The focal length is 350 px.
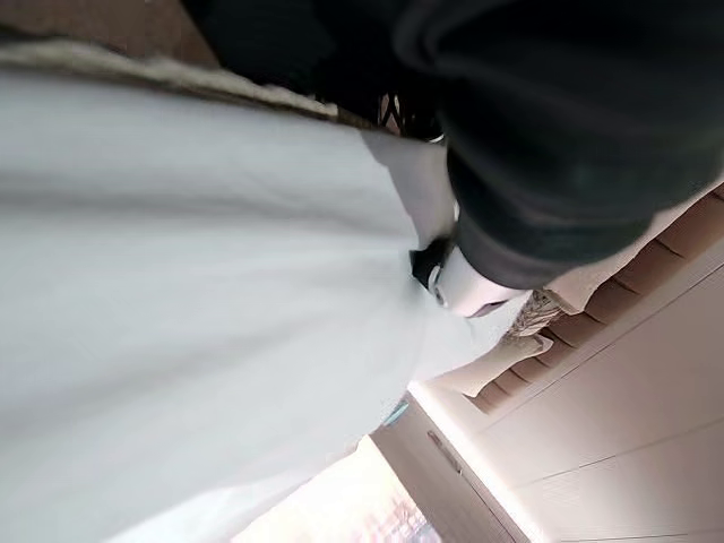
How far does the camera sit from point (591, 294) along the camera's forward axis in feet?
3.145

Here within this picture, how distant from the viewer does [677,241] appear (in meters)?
0.887

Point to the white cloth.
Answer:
(204,284)
